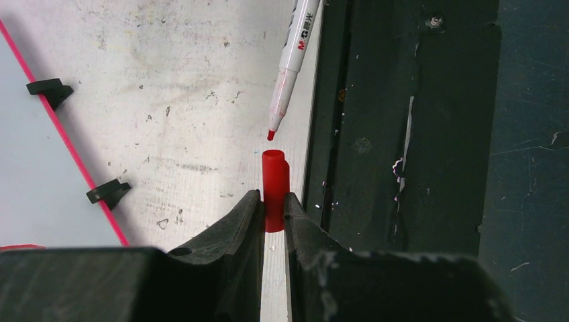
how long the red marker cap is?
A. 4.1 cm
B. 8.9 cm
A
Grasp planning: width of the red marker cap in centimeters?
1.3 cm
If I'm looking through this camera, how far away is the white whiteboard marker?
A. 12.8 cm
B. 6.5 cm
C. 25.2 cm
D. 3.3 cm
A
